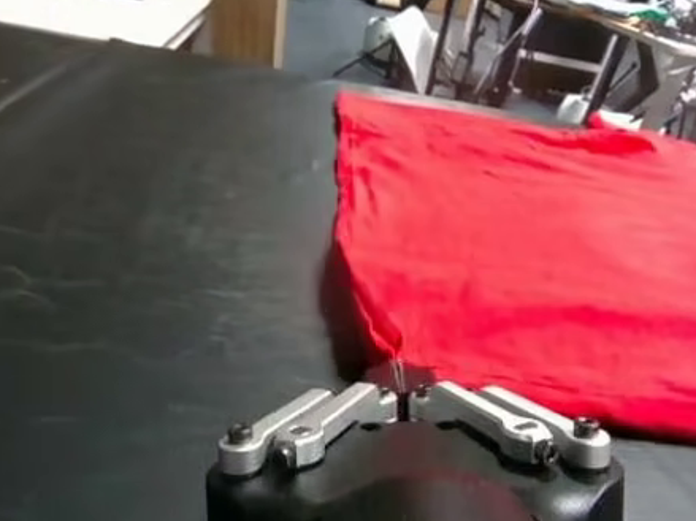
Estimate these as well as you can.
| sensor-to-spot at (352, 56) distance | 3.8 m |
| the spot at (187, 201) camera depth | 0.3 m |
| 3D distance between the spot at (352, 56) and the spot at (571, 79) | 1.6 m |
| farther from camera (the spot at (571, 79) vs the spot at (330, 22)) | The spot at (330, 22) |
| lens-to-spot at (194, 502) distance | 0.2 m |
